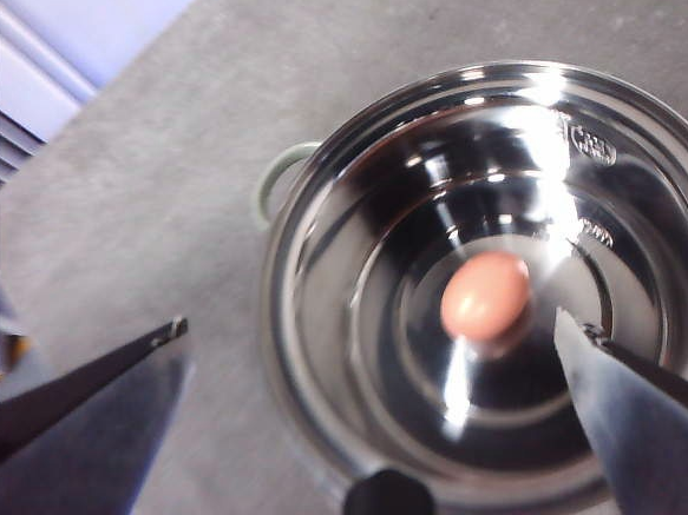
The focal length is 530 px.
| lateral correction for the steamer @ (348, 162) | left |
| the brown egg @ (487, 294) left-right relation to gripper | right |
| the brown egg @ (487, 294) observed depth (mm) | 298 |
| the steamer @ (348, 162) distance to camera (mm) | 319 |
